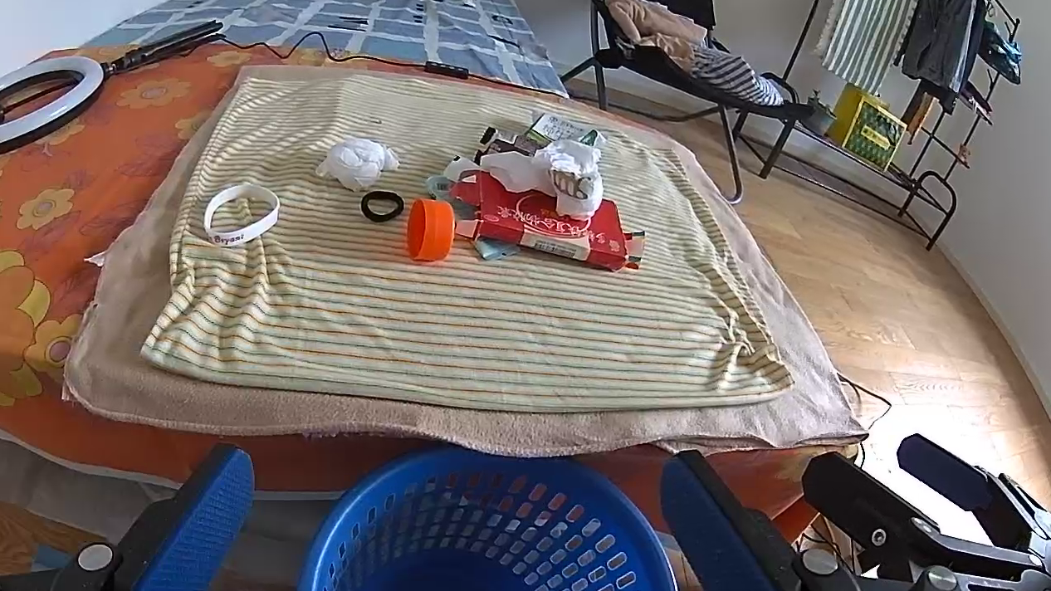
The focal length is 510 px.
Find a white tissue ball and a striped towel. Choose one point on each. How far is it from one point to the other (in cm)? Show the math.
White tissue ball: pixel (358, 162), depth ~ 42.3 cm
Striped towel: pixel (451, 315), depth ~ 35.9 cm
Offset in the image plane ~ 15.3 cm
Depth offset = 42.3 - 35.9 = 6.4 cm
Total distance = sqrt(offset in the image plane**2 + depth offset**2) = sqrt(15.3**2 + 6.4**2) = 16.6 cm
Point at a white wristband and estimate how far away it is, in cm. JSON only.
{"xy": [240, 214], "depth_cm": 37.9}
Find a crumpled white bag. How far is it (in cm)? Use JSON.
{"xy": [552, 170], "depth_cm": 40.3}
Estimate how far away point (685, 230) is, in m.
0.524
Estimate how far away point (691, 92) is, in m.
1.144
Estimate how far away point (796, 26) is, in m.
1.638
